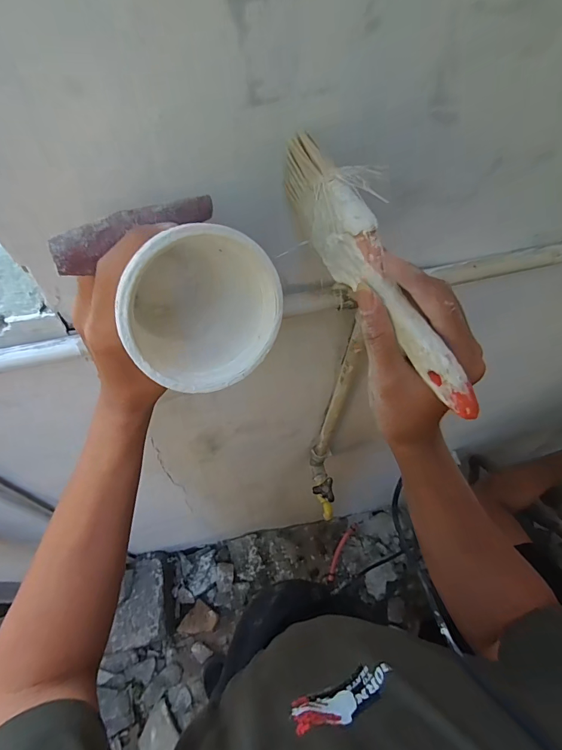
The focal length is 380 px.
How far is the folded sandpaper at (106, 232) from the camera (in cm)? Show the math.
Opposite edges: (54, 263), (212, 200)
Physical size across the line of sight ≈ 10.3 cm
Apparent size = sqrt((212 - 54)^2 + (263 - 200)^2) = 170 px
Distance from the camera = focal length * physical size / apparent size = 380 * 10.3 / 170 = 23.0 cm
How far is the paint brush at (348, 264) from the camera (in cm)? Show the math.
Opposite edges: (305, 132), (440, 399)
Physical size across the line of sight ≈ 19.5 cm
Apparent size = sqrt((440 - 305)^2 + (399 - 132)^2) = 299 px
Distance from the camera = focal length * physical size / apparent size = 380 * 19.5 / 299 = 24.8 cm
